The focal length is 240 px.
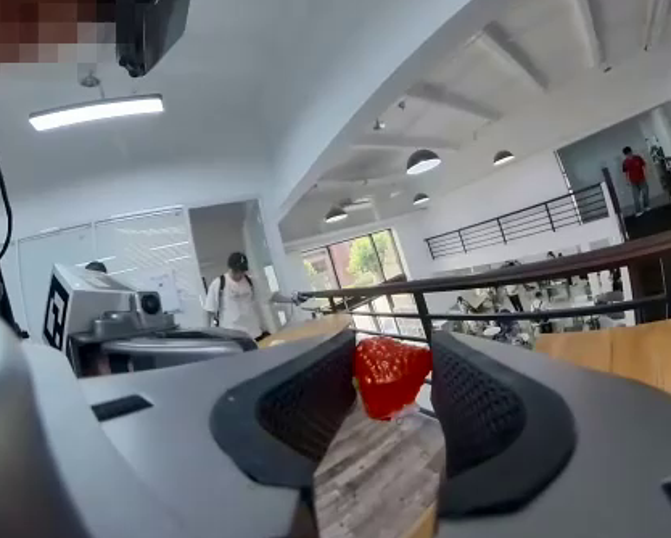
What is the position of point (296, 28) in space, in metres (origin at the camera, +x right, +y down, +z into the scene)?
(-0.514, -2.214, 1.682)

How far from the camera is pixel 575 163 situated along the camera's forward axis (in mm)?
3364

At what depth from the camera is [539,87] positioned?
118.40 inches

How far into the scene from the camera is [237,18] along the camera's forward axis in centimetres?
146.4

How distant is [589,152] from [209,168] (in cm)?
700.4

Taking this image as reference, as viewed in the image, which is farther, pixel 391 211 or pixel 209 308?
pixel 391 211

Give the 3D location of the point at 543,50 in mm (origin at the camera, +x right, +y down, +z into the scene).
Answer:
(3284, -3548, 2044)

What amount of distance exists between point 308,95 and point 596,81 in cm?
591.9

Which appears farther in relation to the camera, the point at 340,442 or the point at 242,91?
the point at 242,91

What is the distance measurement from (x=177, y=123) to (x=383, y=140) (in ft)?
11.339

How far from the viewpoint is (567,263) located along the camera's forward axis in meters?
0.578

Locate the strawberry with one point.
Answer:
[388,379]

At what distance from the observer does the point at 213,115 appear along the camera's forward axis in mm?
2661

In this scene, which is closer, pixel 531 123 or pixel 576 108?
pixel 576 108

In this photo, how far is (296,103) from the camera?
6.466ft

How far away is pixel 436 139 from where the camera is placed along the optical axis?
4764 millimetres

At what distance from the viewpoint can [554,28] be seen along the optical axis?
1.530 meters

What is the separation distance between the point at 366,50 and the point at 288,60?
4.667 feet
